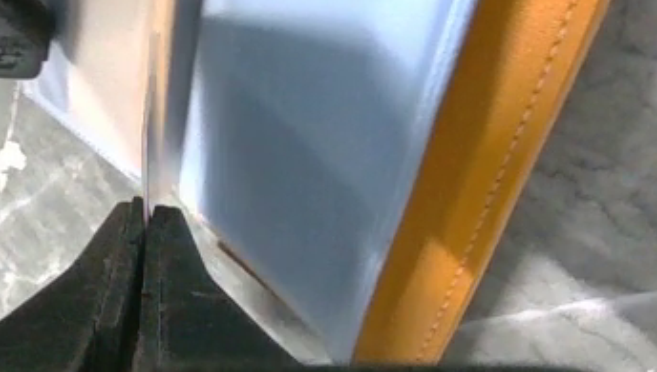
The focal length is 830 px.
Give the depth of point (184, 48) relative to the camera. Measure in millimetres.
174 mm
Find the difference in distance from the camera, point (522, 348) versus point (56, 327). Measure in millimetres.
79 mm
Is the camera more than 290 mm away from point (629, 256)? Reply YES or NO.
NO
What distance separates point (438, 321) from the camera? Measure in millimetres.
160 mm
Okay, point (371, 296) versus point (186, 153): which one's closer to the camera?
Point (371, 296)
How much distance lies between point (438, 321) and point (186, 153), point to point? Measure in millimetres.
68 mm
How far does point (56, 327) sit from point (522, 348)? Measure in millimetres.
103 mm
